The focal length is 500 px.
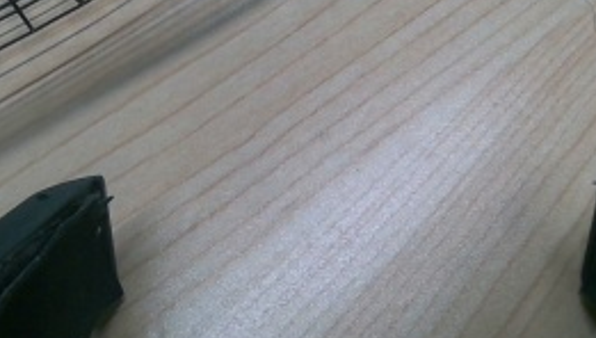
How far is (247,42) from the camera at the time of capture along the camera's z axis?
0.126 metres

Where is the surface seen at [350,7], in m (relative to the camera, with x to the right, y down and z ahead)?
(0.014, -0.043, 0.131)

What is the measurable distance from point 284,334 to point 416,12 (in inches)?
3.46

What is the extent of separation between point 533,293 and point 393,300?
28mm

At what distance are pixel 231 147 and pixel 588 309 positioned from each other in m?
0.080

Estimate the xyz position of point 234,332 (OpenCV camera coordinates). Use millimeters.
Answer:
(-12, 31, 94)

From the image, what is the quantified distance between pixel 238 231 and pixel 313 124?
0.100 ft

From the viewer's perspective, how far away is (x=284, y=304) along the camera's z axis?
0.096 meters

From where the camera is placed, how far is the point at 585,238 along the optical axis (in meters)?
0.103

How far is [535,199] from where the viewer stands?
4.20 inches

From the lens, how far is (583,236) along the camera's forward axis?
10.3cm

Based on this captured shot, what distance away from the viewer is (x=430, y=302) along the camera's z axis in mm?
97

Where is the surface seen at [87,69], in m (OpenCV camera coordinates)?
(-0.052, -0.025, 0.122)

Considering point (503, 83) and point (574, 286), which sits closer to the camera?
point (574, 286)

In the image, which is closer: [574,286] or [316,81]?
[574,286]

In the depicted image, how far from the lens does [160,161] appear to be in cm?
11.1

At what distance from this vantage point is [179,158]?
0.111 metres

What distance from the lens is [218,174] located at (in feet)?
0.358

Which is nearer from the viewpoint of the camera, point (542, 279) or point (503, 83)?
point (542, 279)

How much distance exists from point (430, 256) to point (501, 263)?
0.56 inches

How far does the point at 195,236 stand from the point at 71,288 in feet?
0.109
